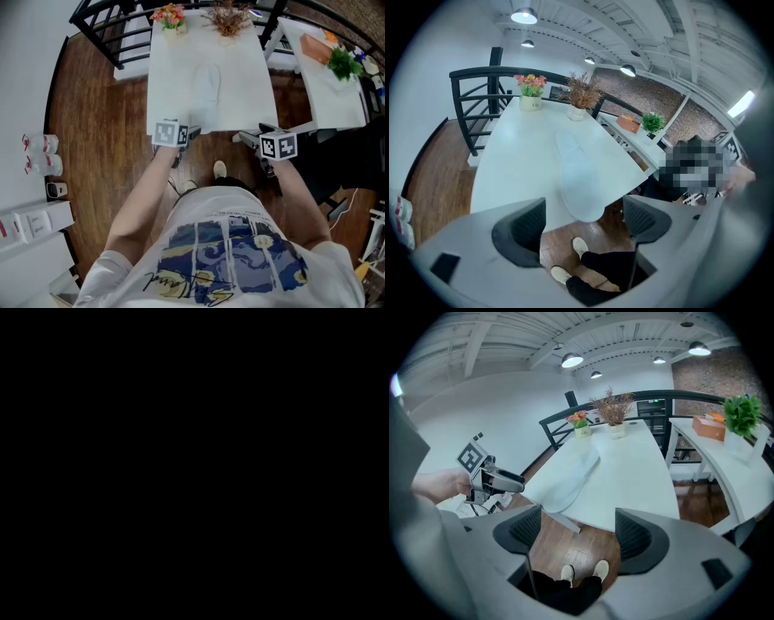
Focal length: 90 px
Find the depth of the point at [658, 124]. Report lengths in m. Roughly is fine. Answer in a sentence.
Relative to the camera, the point at [658, 124] sits at a depth of 0.68m.
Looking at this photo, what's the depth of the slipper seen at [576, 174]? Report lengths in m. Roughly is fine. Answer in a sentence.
The slipper seen at [576, 174] has a depth from the camera of 0.27m.
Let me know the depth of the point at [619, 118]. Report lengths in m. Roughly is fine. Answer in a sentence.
From where the picture was taken, the point at [619, 118] is about 0.89m away.
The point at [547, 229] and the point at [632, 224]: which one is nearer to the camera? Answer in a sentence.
Measured from the camera, the closer of the point at [547, 229] and the point at [632, 224] is the point at [632, 224].
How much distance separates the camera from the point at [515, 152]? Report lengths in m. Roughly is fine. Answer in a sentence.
The image puts the point at [515, 152] at a depth of 0.25m.
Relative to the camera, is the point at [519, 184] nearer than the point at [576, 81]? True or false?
True
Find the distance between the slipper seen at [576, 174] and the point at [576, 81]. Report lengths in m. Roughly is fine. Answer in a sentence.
The slipper seen at [576, 174] and the point at [576, 81] sit about 0.47m from each other.
